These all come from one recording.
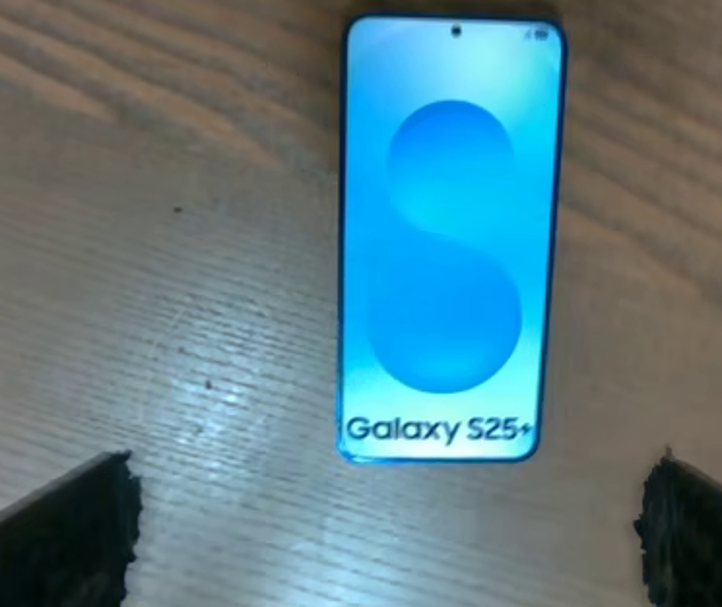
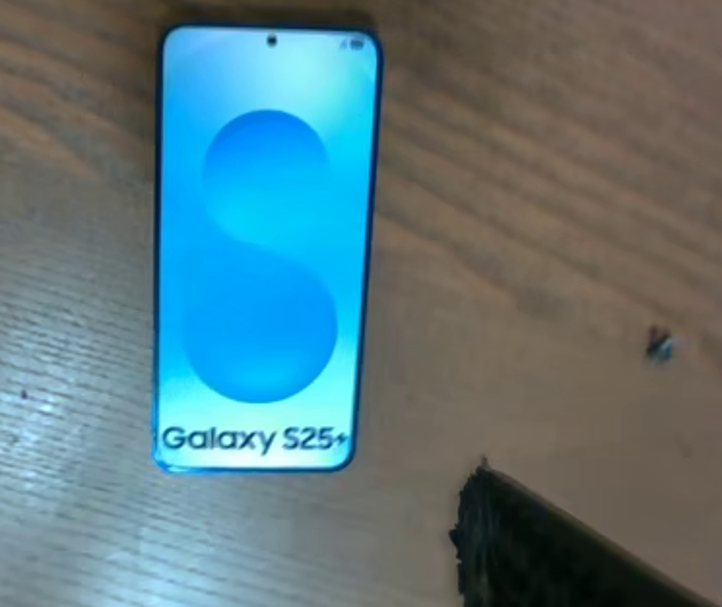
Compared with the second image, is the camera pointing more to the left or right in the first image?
left

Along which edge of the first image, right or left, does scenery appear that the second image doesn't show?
left

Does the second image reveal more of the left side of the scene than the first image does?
no

